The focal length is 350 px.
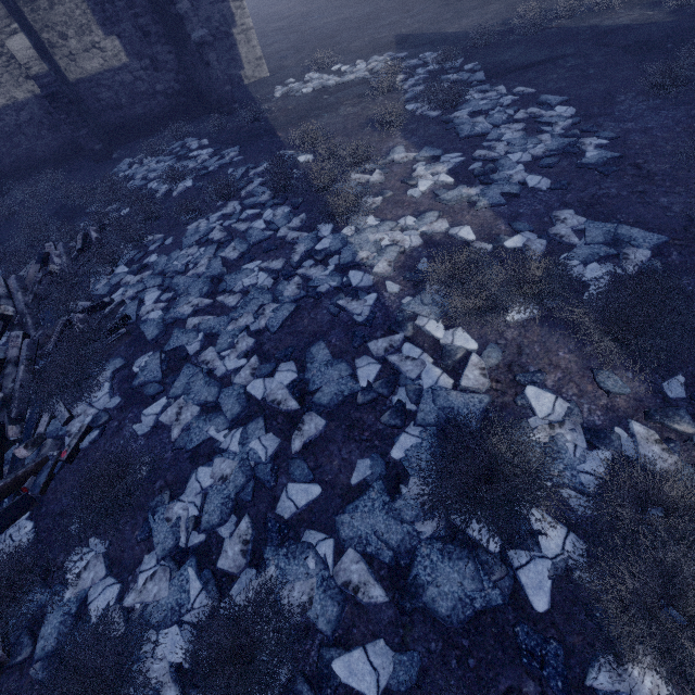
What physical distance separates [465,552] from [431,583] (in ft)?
1.26

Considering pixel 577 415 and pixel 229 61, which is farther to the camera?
pixel 229 61

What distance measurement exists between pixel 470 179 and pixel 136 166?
35.9 ft

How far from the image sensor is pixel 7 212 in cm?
1143

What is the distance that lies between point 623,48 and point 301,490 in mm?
12756

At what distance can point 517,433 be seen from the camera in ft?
11.5

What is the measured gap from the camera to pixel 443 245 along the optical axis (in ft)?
16.9

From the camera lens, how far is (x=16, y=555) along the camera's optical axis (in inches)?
155

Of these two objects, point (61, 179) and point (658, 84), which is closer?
point (658, 84)

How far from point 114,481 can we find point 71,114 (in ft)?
46.2

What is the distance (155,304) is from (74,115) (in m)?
10.8

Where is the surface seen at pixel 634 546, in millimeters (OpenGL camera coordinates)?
(2165, -1502, -2619)

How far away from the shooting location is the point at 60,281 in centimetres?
715

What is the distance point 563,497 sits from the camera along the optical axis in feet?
10.1

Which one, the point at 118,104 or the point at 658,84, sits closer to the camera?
the point at 658,84

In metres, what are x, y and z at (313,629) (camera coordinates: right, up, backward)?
(-0.28, -2.34, -2.88)

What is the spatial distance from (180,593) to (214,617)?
59 centimetres

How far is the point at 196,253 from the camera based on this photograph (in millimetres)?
7199

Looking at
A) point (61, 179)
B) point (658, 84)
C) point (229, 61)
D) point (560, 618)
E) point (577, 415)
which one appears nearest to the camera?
point (560, 618)

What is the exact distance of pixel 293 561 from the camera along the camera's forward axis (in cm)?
324

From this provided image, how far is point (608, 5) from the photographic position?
35.1 ft

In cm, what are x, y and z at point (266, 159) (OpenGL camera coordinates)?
(-203, 472, -870)

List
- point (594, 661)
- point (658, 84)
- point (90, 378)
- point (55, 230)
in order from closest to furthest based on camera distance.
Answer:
point (594, 661) < point (90, 378) < point (658, 84) < point (55, 230)
